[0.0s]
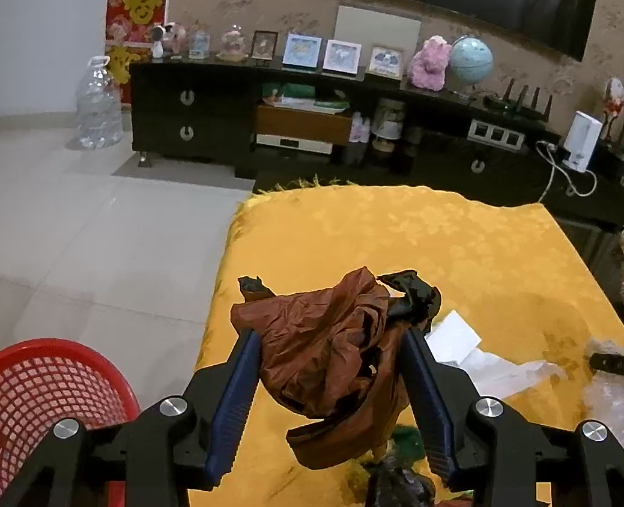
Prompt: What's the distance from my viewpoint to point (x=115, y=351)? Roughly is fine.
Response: roughly 722 millimeters

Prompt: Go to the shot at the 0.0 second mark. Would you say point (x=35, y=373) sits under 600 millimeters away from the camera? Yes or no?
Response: yes

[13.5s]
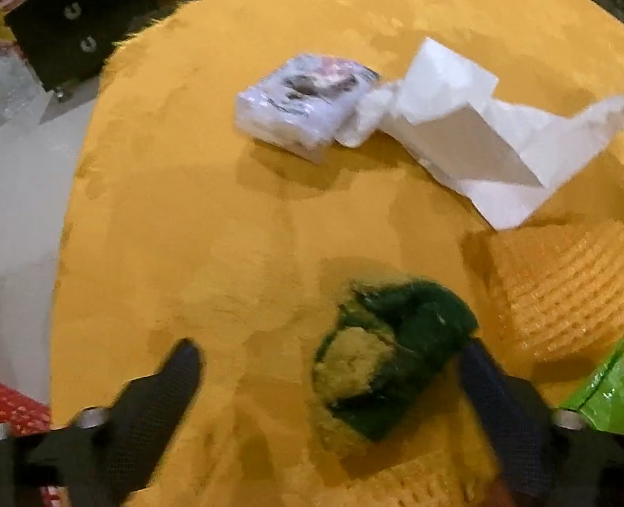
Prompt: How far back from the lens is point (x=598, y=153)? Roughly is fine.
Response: roughly 164 millimeters

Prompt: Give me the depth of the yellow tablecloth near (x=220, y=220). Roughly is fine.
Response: roughly 174 millimeters

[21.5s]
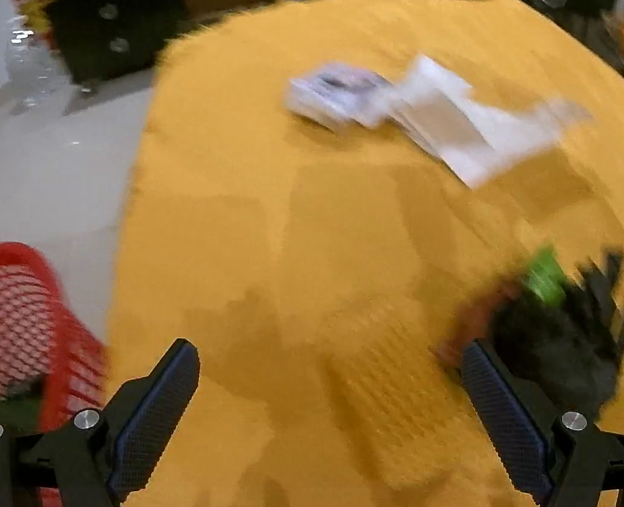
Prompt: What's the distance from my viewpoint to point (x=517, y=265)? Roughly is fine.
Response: roughly 185 millimeters

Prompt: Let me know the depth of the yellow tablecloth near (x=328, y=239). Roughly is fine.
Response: roughly 204 millimeters

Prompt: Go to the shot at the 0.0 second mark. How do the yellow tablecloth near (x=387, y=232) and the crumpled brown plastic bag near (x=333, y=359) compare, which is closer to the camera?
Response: the crumpled brown plastic bag

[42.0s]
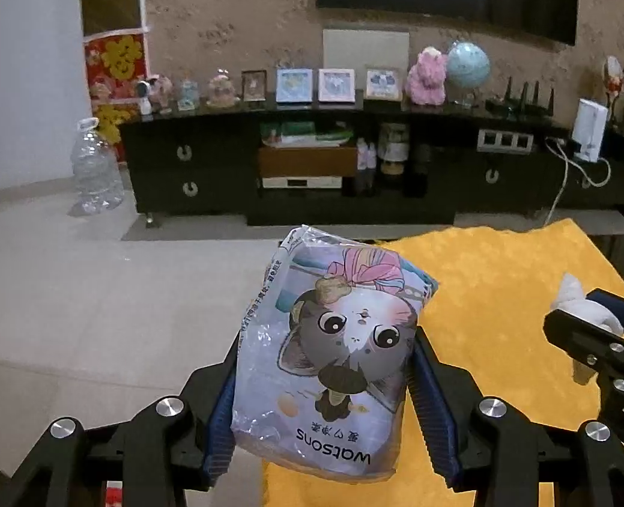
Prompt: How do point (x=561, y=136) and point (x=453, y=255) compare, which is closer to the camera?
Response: point (x=453, y=255)

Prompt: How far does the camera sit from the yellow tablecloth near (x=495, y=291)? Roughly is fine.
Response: roughly 470 millimeters

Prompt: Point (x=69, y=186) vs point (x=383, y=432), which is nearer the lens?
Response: point (x=383, y=432)

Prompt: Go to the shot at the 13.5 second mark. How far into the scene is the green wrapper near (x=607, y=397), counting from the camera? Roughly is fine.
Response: roughly 89 millimeters

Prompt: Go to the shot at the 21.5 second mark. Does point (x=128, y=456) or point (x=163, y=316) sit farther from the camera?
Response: point (x=163, y=316)

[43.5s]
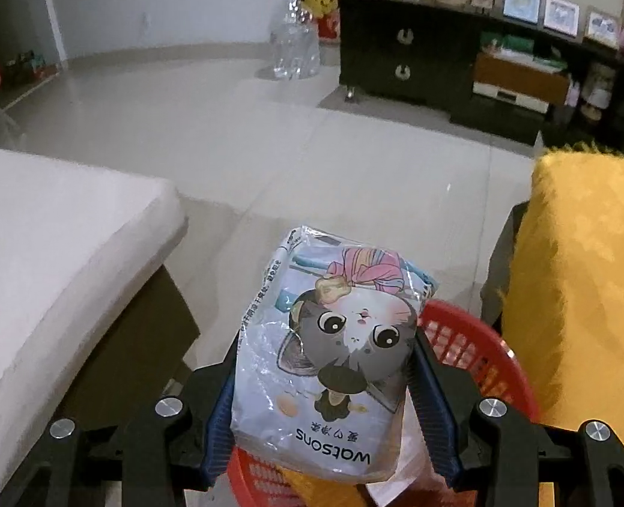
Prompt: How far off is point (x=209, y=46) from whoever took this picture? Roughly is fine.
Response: roughly 1930 millimeters

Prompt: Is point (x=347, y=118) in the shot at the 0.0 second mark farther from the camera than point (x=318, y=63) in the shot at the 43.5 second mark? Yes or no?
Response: no

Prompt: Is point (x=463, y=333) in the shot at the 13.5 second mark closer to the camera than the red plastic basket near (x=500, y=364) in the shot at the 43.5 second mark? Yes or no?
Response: yes

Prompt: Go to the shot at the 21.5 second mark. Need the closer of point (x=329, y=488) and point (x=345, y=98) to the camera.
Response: point (x=329, y=488)

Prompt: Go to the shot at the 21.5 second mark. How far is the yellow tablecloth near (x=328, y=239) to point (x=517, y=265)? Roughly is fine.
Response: roughly 109 millimeters

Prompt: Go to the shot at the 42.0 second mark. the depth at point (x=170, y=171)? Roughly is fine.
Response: roughly 1248 millimeters

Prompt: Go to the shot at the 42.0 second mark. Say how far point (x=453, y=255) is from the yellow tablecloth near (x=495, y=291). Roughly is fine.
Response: roughly 93 millimeters

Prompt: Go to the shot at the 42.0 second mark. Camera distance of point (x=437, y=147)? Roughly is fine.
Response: roughly 1198 millimeters

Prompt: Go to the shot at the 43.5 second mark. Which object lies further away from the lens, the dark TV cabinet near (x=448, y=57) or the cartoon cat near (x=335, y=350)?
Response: the dark TV cabinet

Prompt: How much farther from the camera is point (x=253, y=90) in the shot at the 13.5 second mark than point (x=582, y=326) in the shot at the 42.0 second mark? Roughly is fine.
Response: 38 millimeters

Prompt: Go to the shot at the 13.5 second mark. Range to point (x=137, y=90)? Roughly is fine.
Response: roughly 253 millimeters

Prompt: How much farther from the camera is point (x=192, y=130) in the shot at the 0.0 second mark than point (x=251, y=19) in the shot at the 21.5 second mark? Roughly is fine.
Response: 869 millimeters

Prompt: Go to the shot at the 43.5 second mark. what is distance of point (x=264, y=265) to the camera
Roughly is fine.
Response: roughly 840 millimeters

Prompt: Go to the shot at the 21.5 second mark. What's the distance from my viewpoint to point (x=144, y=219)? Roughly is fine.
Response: roughly 224 millimeters

